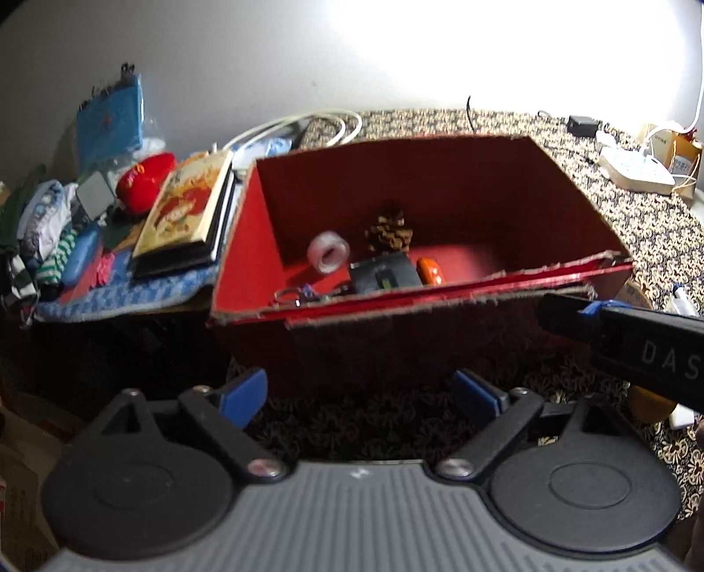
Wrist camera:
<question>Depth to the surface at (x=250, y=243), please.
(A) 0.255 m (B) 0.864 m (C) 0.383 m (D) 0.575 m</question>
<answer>(A)</answer>
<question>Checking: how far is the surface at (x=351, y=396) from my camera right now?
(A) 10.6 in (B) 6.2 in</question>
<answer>(A)</answer>
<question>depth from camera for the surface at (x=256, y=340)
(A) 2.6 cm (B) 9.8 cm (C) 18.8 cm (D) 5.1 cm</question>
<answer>(C)</answer>
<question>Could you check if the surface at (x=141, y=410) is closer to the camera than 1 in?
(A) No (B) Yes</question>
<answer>(A)</answer>
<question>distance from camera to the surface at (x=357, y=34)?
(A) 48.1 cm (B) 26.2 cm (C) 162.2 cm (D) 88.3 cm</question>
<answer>(A)</answer>
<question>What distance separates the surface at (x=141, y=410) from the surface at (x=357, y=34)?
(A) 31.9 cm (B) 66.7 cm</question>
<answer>(B)</answer>
